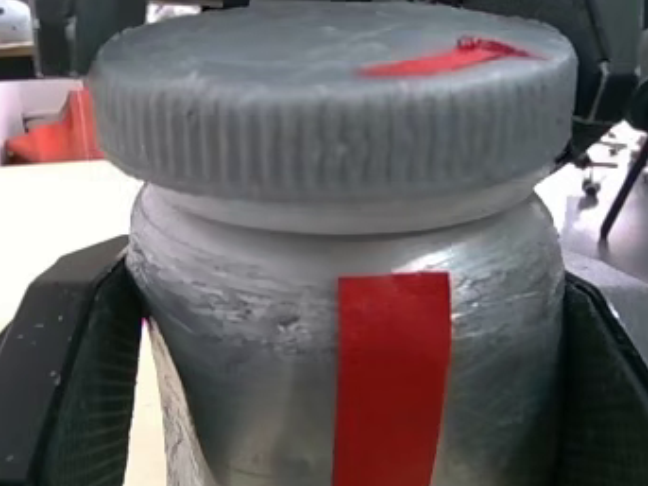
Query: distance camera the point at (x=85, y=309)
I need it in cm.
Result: approximately 7.9 cm
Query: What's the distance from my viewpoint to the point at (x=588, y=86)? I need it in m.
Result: approximately 0.084 m
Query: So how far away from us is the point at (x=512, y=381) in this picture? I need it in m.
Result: approximately 0.075 m
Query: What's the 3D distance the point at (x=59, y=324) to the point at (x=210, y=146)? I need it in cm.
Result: approximately 2.8 cm
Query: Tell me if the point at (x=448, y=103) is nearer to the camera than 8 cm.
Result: yep
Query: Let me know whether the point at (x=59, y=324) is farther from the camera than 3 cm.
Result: yep
